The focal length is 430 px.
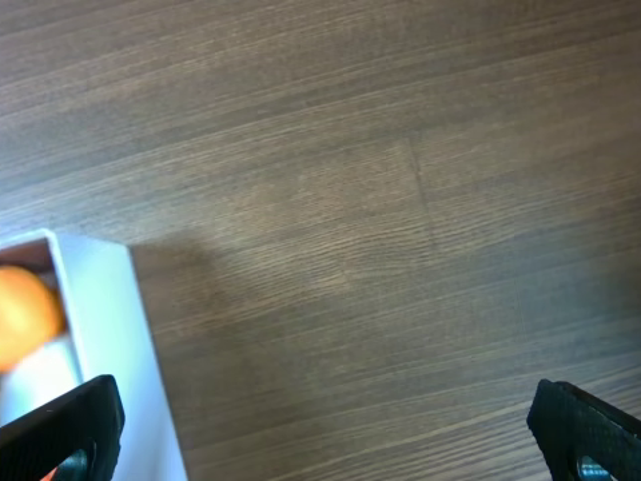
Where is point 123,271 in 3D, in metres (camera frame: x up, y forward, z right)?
(-0.023, 0.326, -0.145)

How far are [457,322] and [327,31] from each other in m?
0.260

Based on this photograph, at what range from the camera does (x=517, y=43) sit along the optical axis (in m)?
0.351

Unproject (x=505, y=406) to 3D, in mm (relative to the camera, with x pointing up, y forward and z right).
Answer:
(-124, 316, 138)

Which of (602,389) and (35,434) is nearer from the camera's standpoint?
(35,434)

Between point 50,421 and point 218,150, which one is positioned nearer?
point 50,421

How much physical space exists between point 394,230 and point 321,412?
14.8cm

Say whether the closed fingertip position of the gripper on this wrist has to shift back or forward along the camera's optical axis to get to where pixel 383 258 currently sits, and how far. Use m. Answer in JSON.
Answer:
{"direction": "forward", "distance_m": 0.240}

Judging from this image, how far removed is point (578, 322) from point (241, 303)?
10.18 inches

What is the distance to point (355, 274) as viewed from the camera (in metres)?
0.335

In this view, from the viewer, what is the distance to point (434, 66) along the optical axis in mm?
353

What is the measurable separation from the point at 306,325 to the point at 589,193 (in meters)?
0.246

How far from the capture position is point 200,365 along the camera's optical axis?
13.10 inches

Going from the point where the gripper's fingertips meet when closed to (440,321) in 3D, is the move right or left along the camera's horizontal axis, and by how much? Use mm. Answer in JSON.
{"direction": "right", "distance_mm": 87}

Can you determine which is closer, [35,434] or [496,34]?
[35,434]

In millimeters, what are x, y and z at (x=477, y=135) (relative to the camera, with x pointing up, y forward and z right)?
(84, 343, 127)

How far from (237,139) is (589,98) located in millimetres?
290

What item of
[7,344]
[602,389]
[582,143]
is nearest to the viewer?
[7,344]

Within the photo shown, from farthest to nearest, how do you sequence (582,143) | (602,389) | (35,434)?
(582,143), (602,389), (35,434)

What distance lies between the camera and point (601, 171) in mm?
334

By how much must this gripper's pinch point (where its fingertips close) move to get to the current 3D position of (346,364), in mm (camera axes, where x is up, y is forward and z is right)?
(-59, 232, 16)

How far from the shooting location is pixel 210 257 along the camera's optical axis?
0.343m

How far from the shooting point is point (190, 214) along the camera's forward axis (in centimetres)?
34.8

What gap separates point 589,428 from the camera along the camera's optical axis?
75 mm

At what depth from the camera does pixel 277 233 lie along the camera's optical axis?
1.122 ft

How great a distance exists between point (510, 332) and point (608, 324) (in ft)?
0.247

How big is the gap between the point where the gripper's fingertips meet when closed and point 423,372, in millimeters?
248
